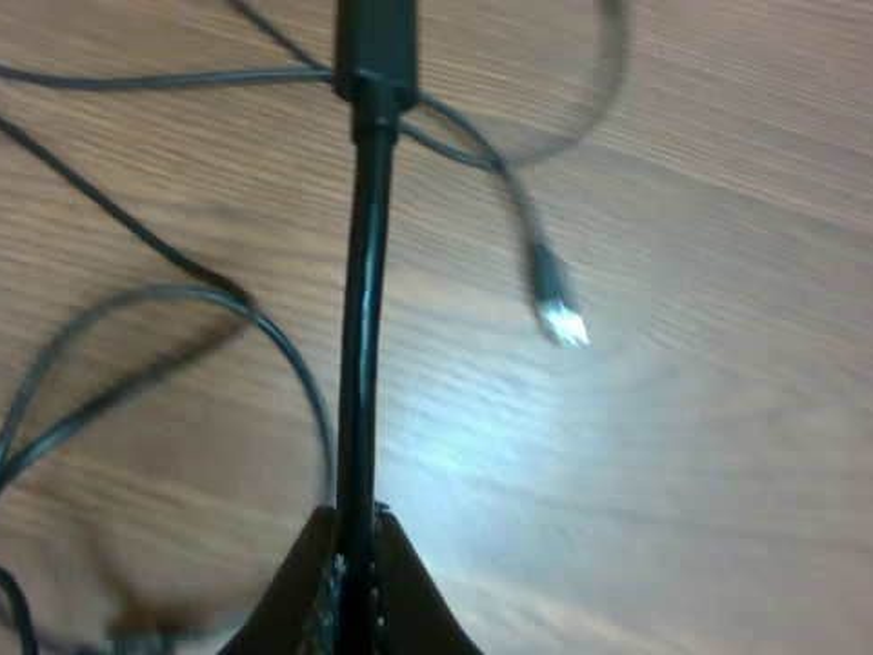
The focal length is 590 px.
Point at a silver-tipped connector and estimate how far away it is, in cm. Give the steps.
Pixel: (557, 313)
Endpoints: (544, 305), (584, 345)
Span in the image = √((584 − 544)² + (345 − 305)²) = 57 px
True span ≈ 2.7 cm
Depth = focal length × true span / span in the image = 590 × 2.7 / 57 = 27.9 cm
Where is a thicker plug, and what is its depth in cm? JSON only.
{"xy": [375, 44], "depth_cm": 9.6}
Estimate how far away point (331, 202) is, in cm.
27.6
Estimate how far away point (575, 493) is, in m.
0.265
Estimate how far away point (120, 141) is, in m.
0.273
